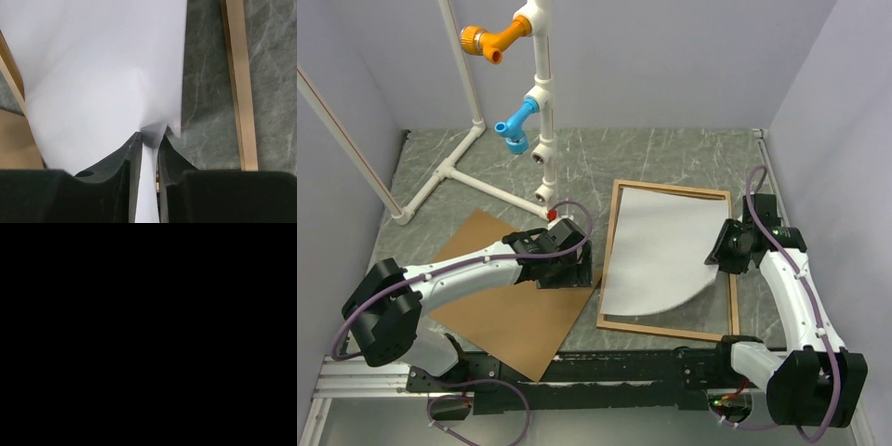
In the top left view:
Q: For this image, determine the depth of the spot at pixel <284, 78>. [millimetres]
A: Roughly 212 millimetres.
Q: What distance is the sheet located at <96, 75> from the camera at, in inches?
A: Roughly 10.2 inches.
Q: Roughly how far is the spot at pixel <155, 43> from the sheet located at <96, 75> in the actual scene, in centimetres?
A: Roughly 9.0 centimetres.
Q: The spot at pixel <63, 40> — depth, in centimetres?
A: Roughly 25.6 centimetres.
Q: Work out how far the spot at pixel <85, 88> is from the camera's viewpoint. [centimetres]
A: Roughly 27.6 centimetres.
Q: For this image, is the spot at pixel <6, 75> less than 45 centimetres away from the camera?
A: Yep.
